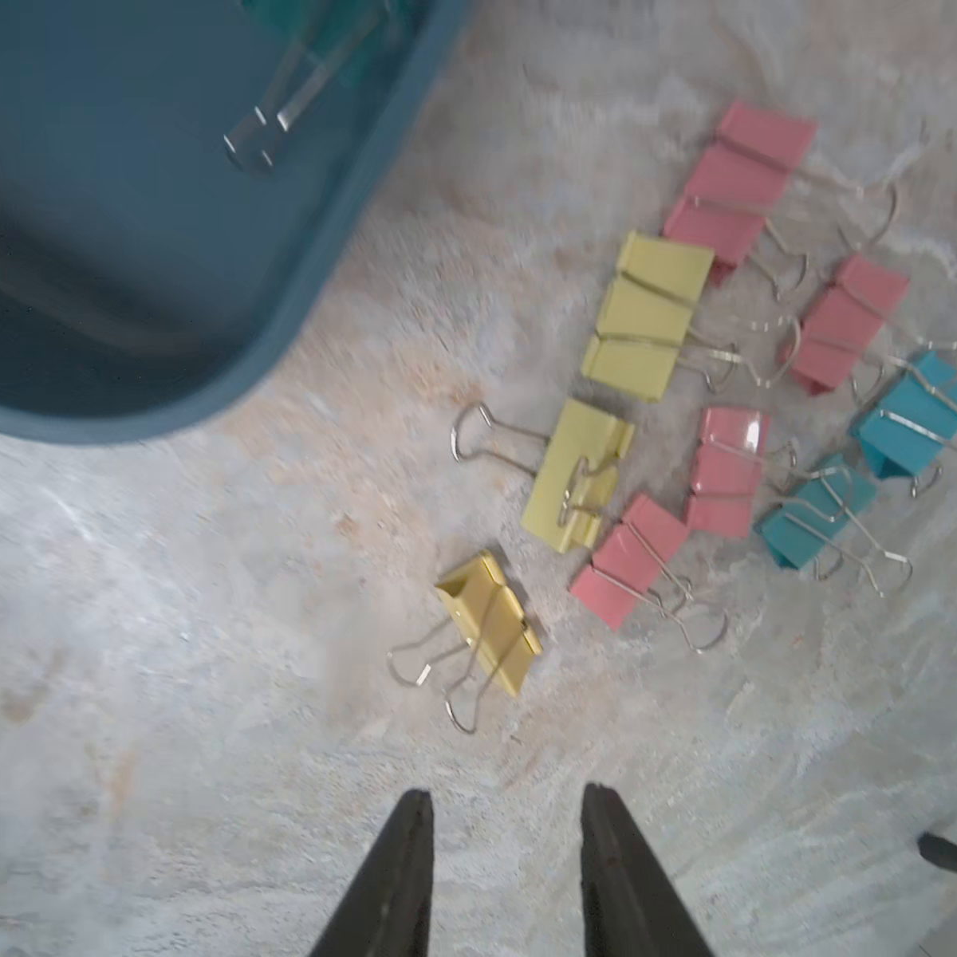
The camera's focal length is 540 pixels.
In the wrist camera image, what side-to-side and up-down translation aligns the tool tip with the pink binder clip at [734, 430]? Roughly is fine.
92 millimeters to the right, 15 millimeters up

Is the robot's tool lined up with the yellow binder clip at [575, 476], allowing 37 millimeters of error? Yes or no?
yes

The pink binder clip at [734, 430]: still ahead of the fingertips after they advance 300 millimeters in the direction they face? Yes or no?
no

How far in front of the end effector tip, along its axis, is the yellow binder clip at [575, 476]? Roughly is fine.
about 122 millimeters

